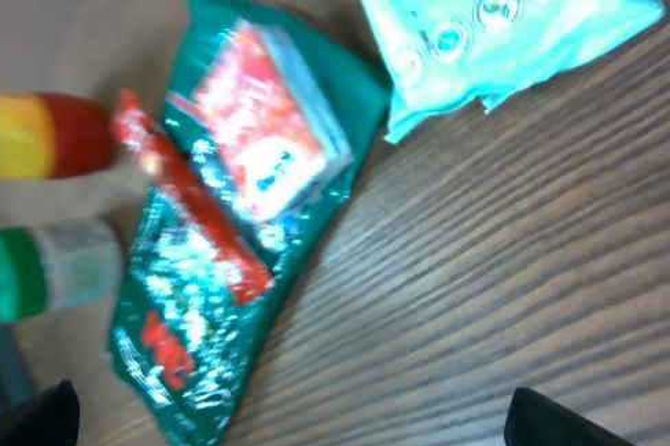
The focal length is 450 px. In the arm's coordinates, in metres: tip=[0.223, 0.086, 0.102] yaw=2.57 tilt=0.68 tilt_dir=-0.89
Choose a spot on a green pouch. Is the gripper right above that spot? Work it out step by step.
Green pouch: pixel (179, 309)
Where the gripper would land: (465, 279)
Error right in the image ~ -0.177 m
Error up in the image ~ -0.052 m
Image right, in the arm's axes = (cos(yaw), sin(yaw)) = (cos(2.57), sin(2.57)) = (-0.841, 0.541)
Image up, in the arm's axes = (-sin(yaw), cos(yaw)) = (-0.541, -0.841)
Move = error right * image right + error up * image up = -0.177 * (-0.841, 0.541) + (-0.052) * (-0.541, -0.841) = (0.177, -0.052) m
New position = tip + move = (0.223, 0.086) + (0.177, -0.052) = (0.400, 0.034) m
Length of the move = sqrt(0.177**2 + (-0.052)**2) = 0.184 m
Lined up (within 0.02 m)? 0.184 >= 0.02, so no
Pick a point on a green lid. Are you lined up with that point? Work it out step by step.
Green lid: pixel (8, 254)
Where the gripper would land: (465, 279)
Error right in the image ~ -0.267 m
Error up in the image ~ -0.016 m (measured in the arm's xy plane; from this camera angle, the point appears above the landing spot)
Image right, in the arm's axes = (cos(yaw), sin(yaw)) = (cos(2.57), sin(2.57)) = (-0.841, 0.541)
Image up, in the arm's axes = (-sin(yaw), cos(yaw)) = (-0.541, -0.841)
Move = error right * image right + error up * image up = -0.267 * (-0.841, 0.541) + (-0.016) * (-0.541, -0.841) = (0.233, -0.131) m
New position = tip + move = (0.223, 0.086) + (0.233, -0.131) = (0.456, -0.045) m
Length of the move = sqrt(0.233**2 + (-0.131)**2) = 0.267 m
Lined up (within 0.02 m)? 0.267 >= 0.02, so no
